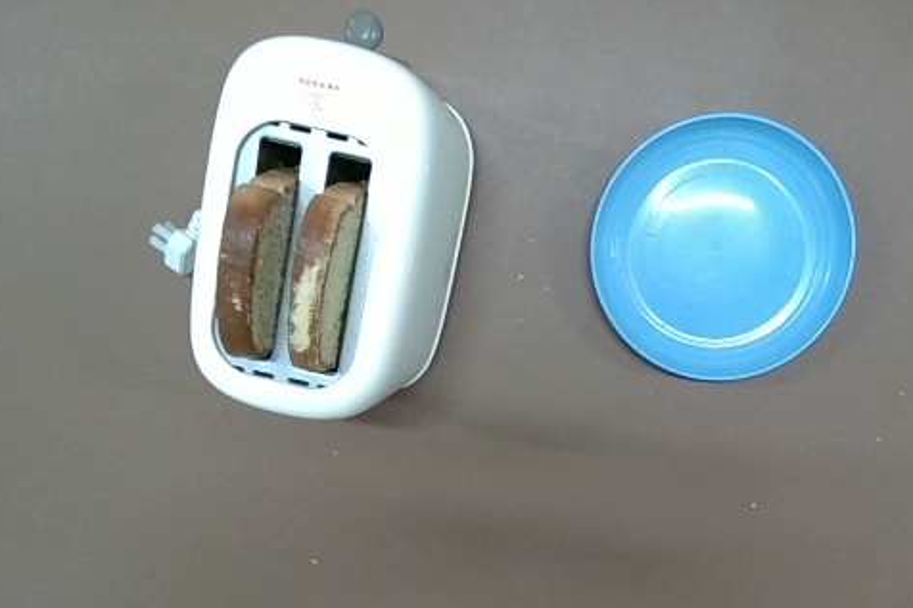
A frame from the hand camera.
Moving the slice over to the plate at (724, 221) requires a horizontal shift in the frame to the right.
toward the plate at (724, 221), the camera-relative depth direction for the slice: farther
